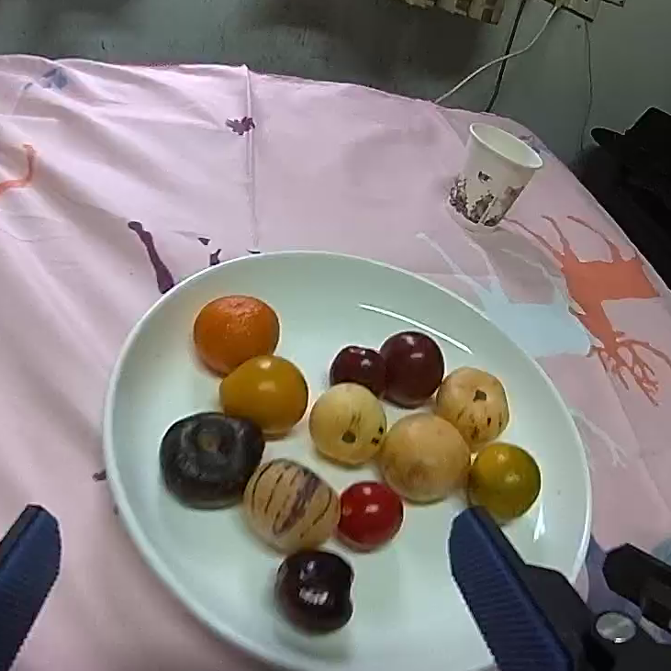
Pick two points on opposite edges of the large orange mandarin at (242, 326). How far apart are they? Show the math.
Real span ≈ 4.5 cm
Endpoints: (196, 347), (274, 312)
Span in the image = sqrt((274 - 196)^2 + (347 - 312)^2) = 85 px
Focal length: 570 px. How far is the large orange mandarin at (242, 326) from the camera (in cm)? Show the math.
Depth = focal length * real span / span in the image = 570 * 4.5 / 85 = 30.2 cm
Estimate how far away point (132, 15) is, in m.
0.93
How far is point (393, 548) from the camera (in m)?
0.25
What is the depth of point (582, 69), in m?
1.05
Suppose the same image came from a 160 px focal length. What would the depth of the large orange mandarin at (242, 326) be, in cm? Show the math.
Depth = focal length * real span / span in the image = 160 * 4.5 / 85 = 8.5 cm
